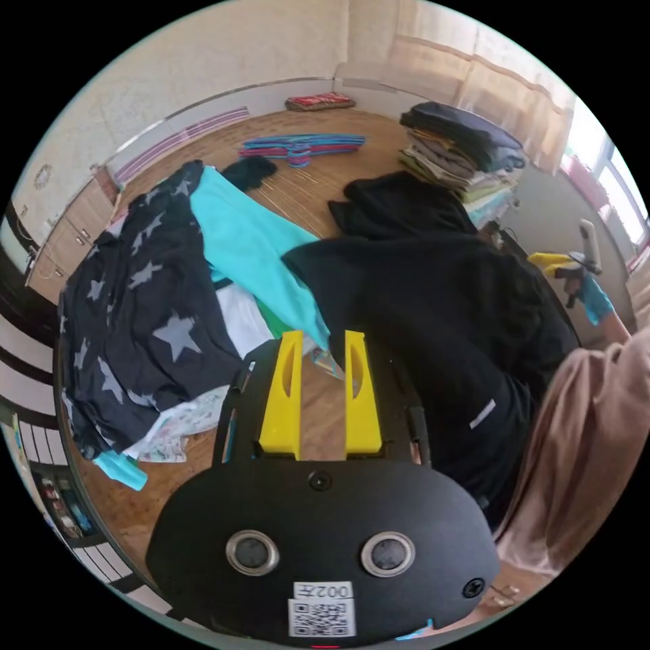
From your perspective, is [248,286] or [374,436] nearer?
[374,436]

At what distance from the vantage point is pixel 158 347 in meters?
0.228

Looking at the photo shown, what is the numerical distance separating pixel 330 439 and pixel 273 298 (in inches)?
29.30

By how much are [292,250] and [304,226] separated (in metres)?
0.138

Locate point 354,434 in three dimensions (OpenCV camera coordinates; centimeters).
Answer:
(0.9, 3.8, 6.4)

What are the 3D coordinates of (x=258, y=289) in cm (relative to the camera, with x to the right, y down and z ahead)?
(-9.8, -5.7, 25.1)

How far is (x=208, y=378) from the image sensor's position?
0.888ft

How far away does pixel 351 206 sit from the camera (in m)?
0.392

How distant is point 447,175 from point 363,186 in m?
0.345

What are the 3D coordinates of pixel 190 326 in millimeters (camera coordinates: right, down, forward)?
(-197, -7, 230)

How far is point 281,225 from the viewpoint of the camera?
371 millimetres

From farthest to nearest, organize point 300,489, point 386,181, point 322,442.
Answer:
1. point 322,442
2. point 386,181
3. point 300,489

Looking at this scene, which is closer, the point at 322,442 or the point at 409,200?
the point at 409,200

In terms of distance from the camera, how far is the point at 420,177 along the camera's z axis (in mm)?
515

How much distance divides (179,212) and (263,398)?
0.479 m

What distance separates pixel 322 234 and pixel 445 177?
534 millimetres

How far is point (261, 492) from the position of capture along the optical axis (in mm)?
41

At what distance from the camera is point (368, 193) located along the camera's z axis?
41.9cm

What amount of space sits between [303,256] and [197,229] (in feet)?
0.704

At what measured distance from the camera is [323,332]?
297mm

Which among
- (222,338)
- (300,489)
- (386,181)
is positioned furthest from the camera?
(386,181)

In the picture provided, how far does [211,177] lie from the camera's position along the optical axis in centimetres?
34.8
